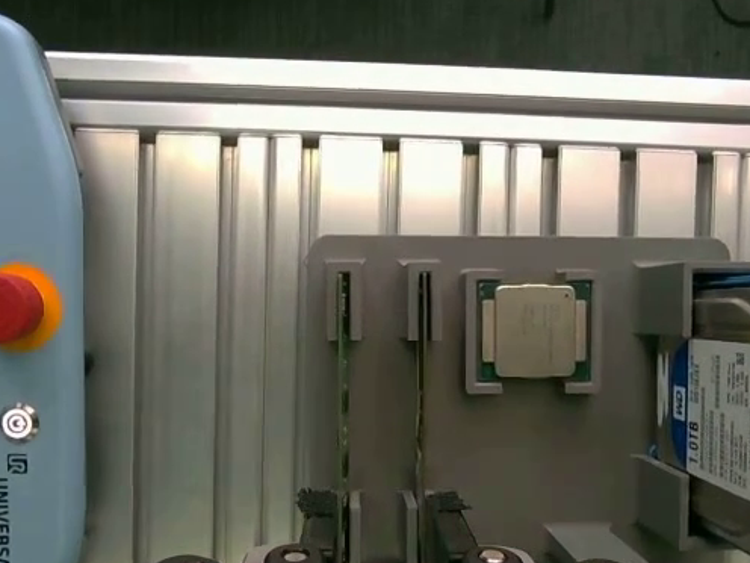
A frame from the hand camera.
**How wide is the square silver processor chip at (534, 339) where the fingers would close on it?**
1.5 inches

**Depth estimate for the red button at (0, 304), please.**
9.1 inches

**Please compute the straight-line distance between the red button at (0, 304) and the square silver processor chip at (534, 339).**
8.9 inches

